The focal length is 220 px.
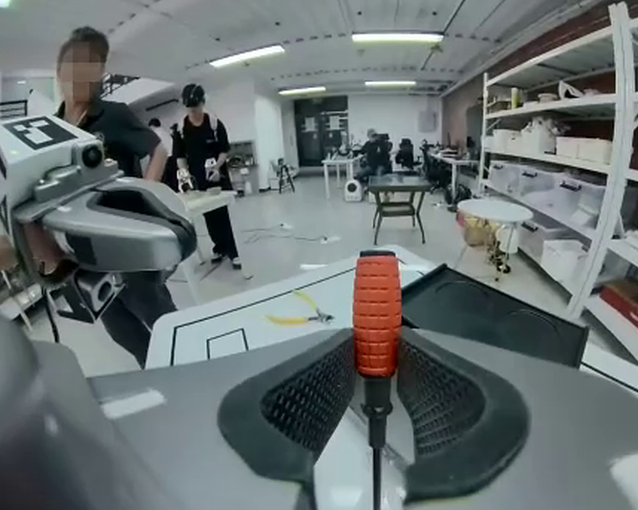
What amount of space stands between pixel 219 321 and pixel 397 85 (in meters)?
5.77

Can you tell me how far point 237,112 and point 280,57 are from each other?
68.05 inches

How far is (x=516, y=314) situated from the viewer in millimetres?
230

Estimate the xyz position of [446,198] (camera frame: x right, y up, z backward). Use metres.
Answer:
(2.110, 0.911, -3.241)

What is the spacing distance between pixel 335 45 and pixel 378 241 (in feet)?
11.85

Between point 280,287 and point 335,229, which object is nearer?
point 280,287

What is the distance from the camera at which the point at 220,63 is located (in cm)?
271.2

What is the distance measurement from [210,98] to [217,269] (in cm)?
472.1

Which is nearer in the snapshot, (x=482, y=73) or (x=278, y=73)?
(x=482, y=73)

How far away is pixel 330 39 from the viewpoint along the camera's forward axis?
2.75 metres

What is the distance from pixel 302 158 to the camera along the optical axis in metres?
5.53

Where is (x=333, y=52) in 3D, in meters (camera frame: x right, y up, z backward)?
(0.074, 3.830, -3.300)

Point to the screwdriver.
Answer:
(378, 336)

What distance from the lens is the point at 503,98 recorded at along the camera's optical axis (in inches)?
62.76

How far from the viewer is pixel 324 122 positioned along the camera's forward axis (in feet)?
16.36

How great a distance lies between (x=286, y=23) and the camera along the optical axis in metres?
2.25

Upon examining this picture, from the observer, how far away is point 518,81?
1.39 metres

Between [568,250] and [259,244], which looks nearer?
[568,250]
